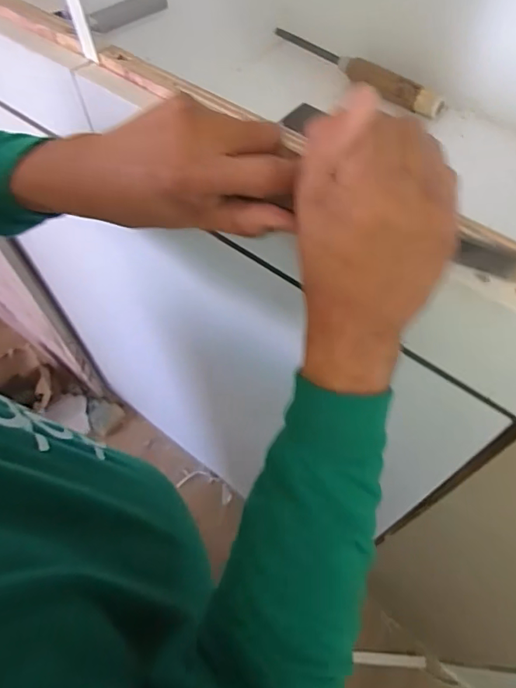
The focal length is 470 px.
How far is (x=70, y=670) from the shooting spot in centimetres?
25.9

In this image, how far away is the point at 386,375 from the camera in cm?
27.5

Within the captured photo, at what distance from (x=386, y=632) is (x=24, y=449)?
3.999ft

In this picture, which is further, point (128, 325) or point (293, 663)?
point (128, 325)

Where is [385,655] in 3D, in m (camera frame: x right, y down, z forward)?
(0.324, 0.699, 1.302)

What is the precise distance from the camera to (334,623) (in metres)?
0.295

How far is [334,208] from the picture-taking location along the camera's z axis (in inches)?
8.41

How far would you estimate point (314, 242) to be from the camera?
22.6 centimetres

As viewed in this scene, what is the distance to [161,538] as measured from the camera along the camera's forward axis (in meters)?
0.433

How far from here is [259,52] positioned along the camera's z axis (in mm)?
523

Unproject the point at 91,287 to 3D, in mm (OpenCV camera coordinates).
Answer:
(-385, -163, 1164)

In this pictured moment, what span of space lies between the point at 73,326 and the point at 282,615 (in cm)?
109.0

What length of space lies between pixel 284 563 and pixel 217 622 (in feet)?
0.203

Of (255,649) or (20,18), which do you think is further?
(20,18)

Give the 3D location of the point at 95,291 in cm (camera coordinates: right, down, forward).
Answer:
(-37.9, -15.3, 117.5)

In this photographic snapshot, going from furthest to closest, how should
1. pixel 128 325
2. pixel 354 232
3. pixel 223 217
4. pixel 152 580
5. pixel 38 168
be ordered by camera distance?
pixel 128 325, pixel 152 580, pixel 38 168, pixel 223 217, pixel 354 232

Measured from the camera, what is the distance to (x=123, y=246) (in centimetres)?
106.3

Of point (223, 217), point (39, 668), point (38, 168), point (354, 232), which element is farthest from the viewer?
point (38, 168)

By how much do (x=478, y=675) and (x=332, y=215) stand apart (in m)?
1.386

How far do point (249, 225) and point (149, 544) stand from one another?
0.260m

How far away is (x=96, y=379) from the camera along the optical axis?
1474 millimetres

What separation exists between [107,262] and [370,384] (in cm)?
94.8

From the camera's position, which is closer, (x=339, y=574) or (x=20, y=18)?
(x=339, y=574)
